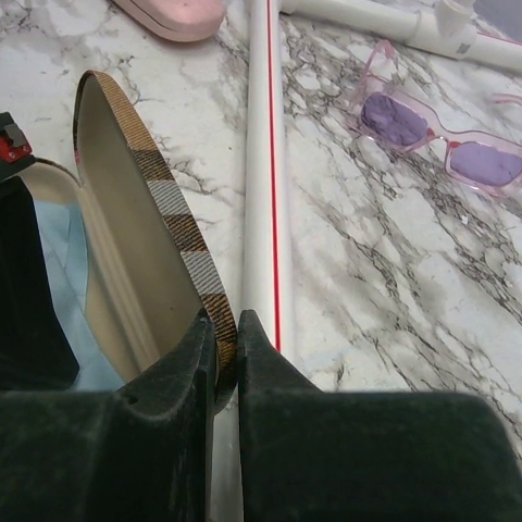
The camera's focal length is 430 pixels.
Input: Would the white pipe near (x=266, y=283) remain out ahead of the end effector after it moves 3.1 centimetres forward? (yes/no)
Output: yes
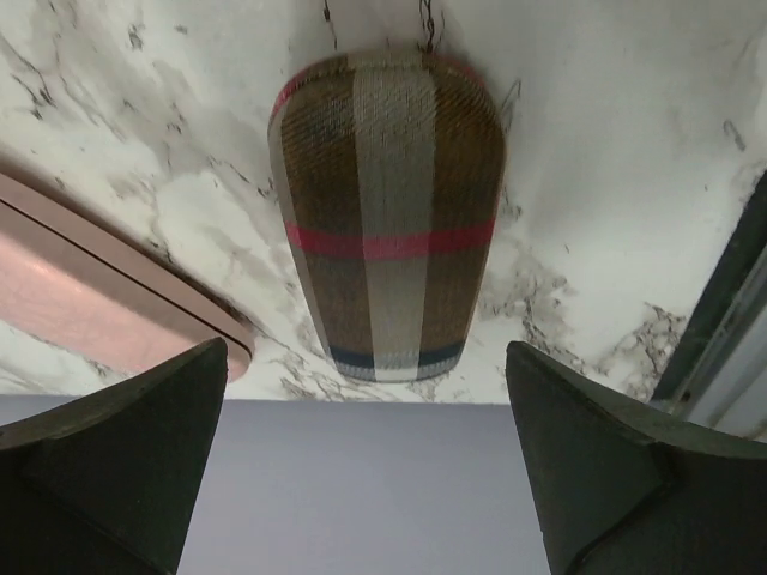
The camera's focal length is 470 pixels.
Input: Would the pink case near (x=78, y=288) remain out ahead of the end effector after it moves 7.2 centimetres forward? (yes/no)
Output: no
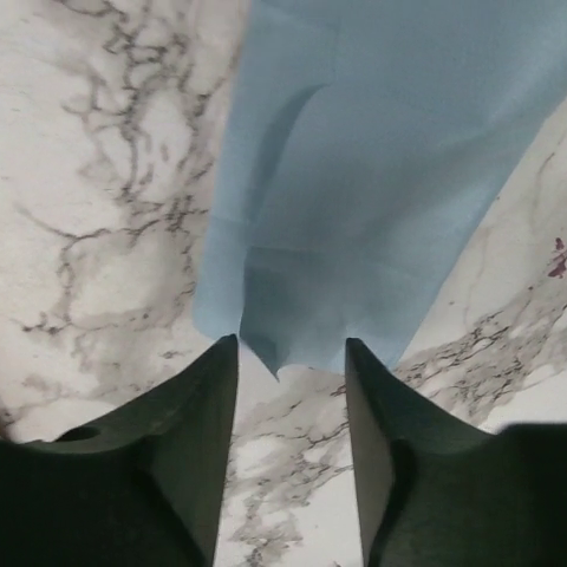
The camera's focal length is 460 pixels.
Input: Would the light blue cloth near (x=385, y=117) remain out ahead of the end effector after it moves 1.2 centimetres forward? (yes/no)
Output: yes
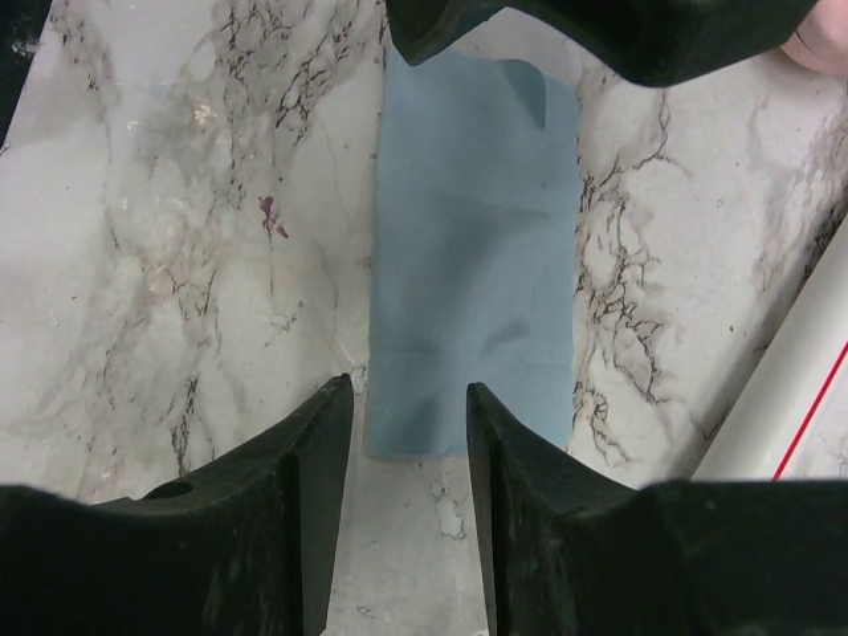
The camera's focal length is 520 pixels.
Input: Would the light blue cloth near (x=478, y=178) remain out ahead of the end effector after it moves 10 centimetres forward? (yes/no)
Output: no
